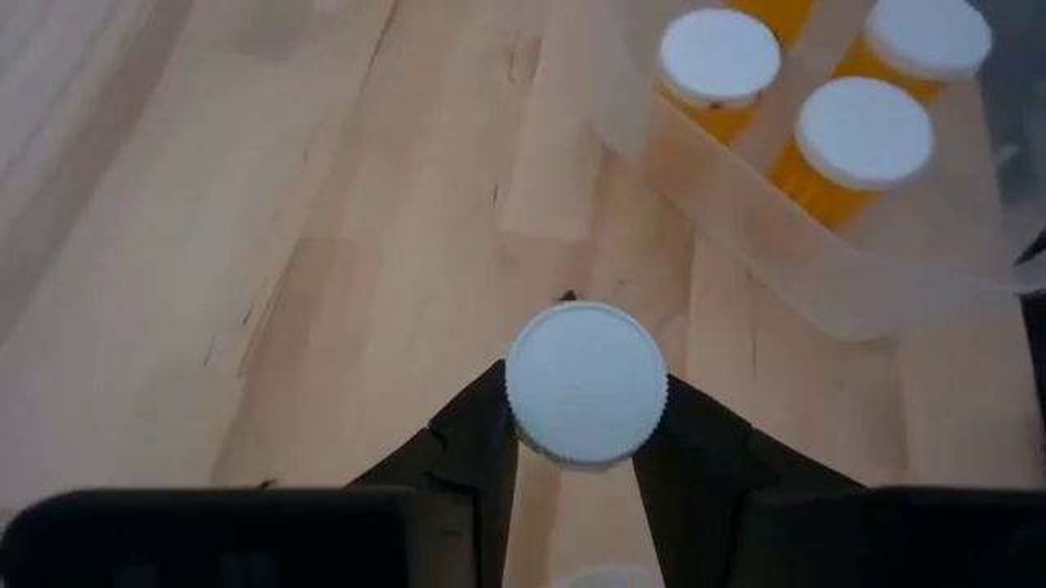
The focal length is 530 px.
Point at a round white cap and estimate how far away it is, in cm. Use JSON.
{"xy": [721, 51], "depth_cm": 20.7}
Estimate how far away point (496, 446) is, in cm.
7.9
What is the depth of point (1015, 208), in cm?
25.6
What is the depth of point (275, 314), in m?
0.240
